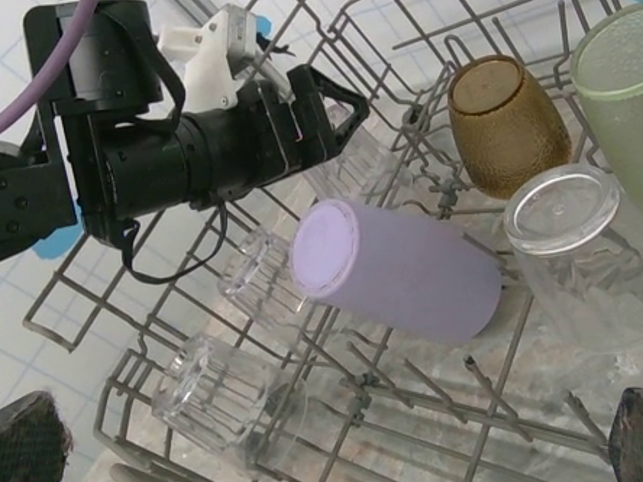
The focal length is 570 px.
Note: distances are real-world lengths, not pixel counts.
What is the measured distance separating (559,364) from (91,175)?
0.309 m

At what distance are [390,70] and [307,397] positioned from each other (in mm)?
438

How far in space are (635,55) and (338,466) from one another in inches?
13.50

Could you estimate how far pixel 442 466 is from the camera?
0.380 meters

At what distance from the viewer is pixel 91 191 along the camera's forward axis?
0.324m

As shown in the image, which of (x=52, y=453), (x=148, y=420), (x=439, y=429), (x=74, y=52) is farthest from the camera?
(x=148, y=420)

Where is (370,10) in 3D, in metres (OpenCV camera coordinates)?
(0.060, -0.287, 0.693)

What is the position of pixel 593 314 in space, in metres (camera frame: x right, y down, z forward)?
(0.143, 0.039, 0.299)

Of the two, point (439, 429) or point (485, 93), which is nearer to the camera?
point (485, 93)

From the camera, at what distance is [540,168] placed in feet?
1.211

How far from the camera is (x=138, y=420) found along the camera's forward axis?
690 mm

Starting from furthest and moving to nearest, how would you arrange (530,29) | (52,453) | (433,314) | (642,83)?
(530,29)
(433,314)
(642,83)
(52,453)

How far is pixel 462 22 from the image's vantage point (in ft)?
2.087

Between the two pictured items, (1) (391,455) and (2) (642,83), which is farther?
(1) (391,455)

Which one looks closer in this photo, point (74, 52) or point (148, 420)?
point (74, 52)

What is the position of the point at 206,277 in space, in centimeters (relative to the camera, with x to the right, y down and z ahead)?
(-16.2, 5.0, 80.2)

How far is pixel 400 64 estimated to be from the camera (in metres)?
0.745

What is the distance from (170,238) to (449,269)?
1.829 feet

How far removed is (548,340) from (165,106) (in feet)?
1.002

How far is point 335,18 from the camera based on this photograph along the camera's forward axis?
73.0 centimetres

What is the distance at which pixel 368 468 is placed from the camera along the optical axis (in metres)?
0.419

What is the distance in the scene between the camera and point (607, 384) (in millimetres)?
337

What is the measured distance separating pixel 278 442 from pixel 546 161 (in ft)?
0.960
